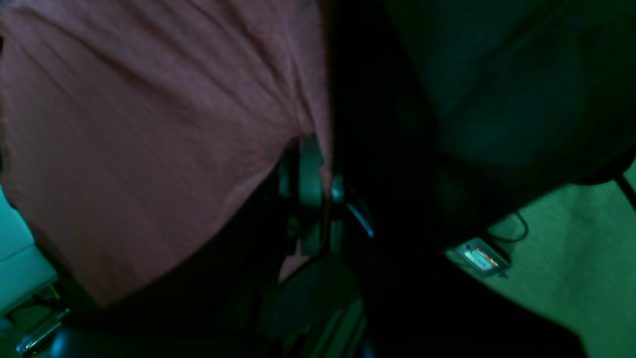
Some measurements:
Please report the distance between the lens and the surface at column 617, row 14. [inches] ~3 in.
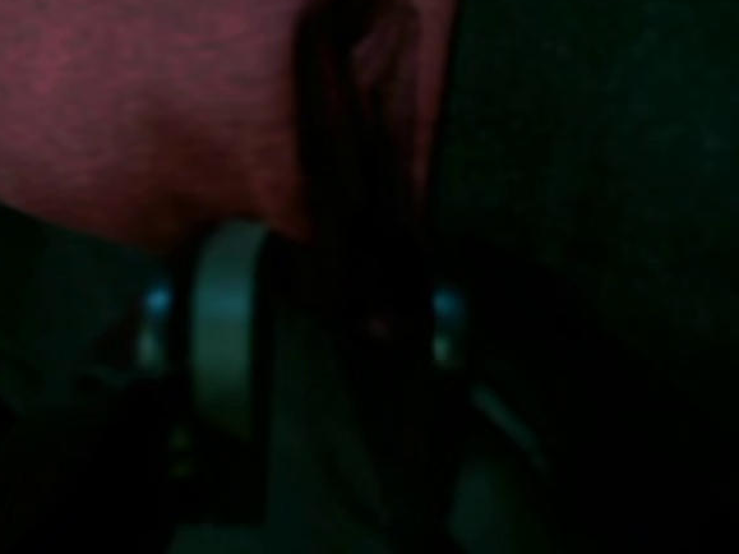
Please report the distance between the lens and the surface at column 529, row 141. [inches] ~4 in.
